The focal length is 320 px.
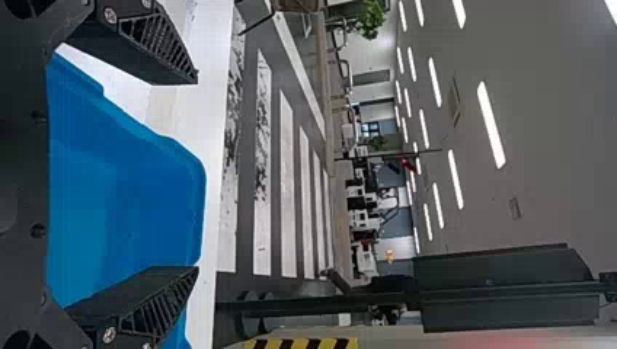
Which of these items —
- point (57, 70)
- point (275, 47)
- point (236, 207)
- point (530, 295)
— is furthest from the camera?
point (275, 47)

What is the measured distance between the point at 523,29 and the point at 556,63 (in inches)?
25.54

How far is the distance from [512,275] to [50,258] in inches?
61.82

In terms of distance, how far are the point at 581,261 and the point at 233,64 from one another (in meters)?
2.496

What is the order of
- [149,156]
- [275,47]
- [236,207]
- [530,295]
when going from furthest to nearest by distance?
[275,47] → [236,207] → [530,295] → [149,156]

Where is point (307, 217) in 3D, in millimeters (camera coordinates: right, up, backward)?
(-69, -597, -4278)

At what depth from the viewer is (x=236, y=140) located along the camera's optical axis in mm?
2416

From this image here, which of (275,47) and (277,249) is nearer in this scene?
(277,249)

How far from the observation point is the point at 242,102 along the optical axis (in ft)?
8.648

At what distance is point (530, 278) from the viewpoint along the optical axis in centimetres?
132.3

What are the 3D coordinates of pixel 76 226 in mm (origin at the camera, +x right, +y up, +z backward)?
(-223, -50, -295)

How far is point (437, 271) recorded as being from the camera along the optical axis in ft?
4.676

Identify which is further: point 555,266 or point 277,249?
point 277,249

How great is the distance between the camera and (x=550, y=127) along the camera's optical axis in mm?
2858

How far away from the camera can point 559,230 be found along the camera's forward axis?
2.857 metres

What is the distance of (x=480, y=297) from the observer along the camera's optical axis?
1.319 m

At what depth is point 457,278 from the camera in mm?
1387

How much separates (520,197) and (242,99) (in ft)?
10.231

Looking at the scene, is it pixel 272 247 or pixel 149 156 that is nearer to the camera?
pixel 149 156

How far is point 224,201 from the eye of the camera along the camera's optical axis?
6.976 feet

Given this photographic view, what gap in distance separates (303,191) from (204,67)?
144.67 inches

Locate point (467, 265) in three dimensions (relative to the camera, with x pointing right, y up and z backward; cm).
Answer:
(69.6, -41.5, -141.1)

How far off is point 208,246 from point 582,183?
3096 mm
